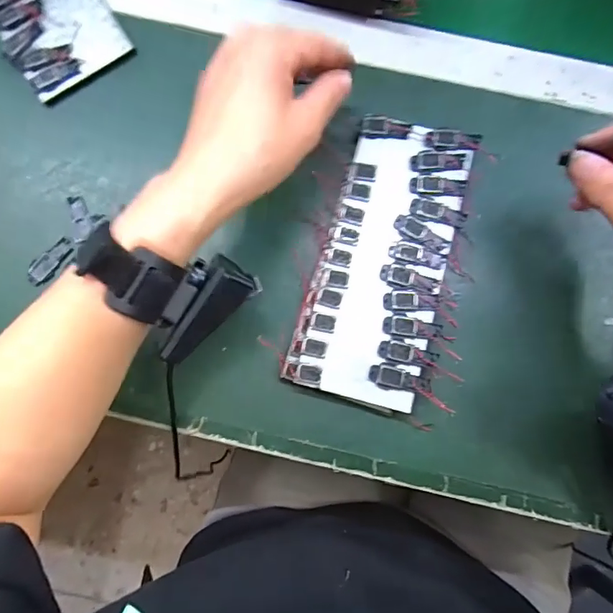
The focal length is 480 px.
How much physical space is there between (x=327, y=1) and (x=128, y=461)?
3.218 ft

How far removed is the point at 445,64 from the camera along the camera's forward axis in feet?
1.209

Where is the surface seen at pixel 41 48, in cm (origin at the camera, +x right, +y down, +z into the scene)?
(-20.1, -19.6, 36.1)

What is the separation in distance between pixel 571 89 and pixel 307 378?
0.974 ft

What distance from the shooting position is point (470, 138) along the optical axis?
1.137ft

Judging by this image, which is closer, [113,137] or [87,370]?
[87,370]

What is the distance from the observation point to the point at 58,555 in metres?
0.990

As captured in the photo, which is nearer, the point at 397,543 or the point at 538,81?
the point at 538,81

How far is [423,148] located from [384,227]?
0.066 meters

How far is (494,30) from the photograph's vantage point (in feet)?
1.438

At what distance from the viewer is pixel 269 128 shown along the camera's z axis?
252mm

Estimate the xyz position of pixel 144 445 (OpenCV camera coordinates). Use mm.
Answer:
(-357, 306, 1048)

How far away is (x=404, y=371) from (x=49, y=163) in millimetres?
304

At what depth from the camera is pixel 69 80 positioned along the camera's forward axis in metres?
0.363

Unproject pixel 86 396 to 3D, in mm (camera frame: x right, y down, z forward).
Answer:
(-119, 49, 257)

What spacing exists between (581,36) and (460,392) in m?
0.333

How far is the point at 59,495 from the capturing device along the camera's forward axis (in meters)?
1.007

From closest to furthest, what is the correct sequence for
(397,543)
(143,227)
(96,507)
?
1. (143,227)
2. (397,543)
3. (96,507)

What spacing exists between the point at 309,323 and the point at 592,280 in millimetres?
201

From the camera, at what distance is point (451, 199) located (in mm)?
337

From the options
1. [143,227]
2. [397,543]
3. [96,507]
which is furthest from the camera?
[96,507]

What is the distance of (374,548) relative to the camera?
15.28 inches

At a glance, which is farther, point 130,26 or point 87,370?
point 130,26
